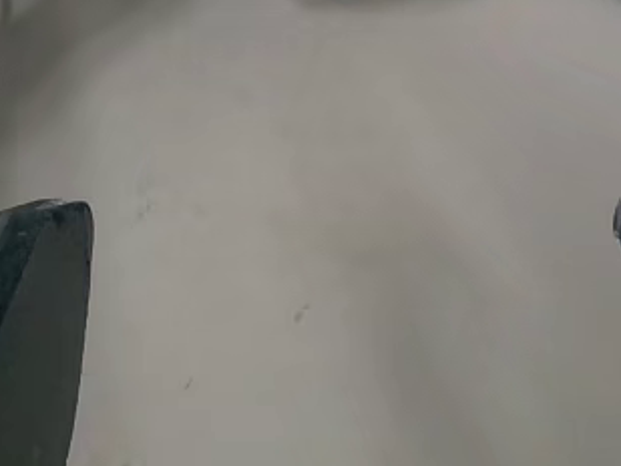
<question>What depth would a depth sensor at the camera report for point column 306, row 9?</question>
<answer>around 33.1 centimetres</answer>
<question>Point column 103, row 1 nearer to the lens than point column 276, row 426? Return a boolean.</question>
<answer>false</answer>
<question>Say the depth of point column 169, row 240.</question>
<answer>around 24.1 centimetres</answer>
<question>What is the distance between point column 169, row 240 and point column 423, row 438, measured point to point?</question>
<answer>around 10.0 centimetres</answer>
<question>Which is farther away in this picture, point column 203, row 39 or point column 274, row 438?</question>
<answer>point column 203, row 39</answer>
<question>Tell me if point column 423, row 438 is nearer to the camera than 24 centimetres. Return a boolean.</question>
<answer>true</answer>
